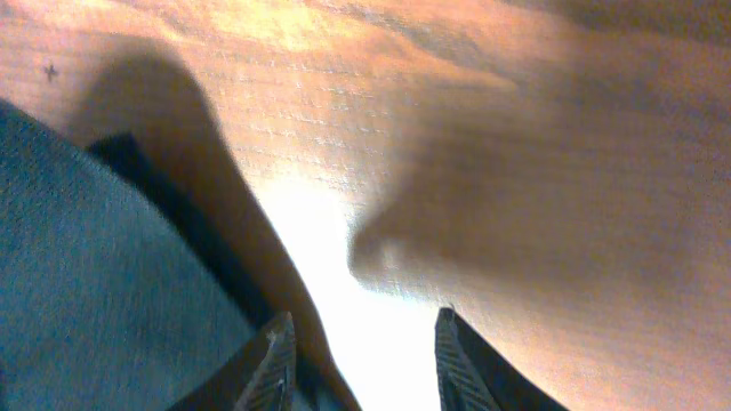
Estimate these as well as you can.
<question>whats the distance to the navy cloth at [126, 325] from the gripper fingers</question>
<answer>The navy cloth is 99 mm away.</answer>
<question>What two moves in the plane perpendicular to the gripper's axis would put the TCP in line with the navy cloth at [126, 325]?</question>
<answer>Move 89 mm to the left and 28 mm down.</answer>
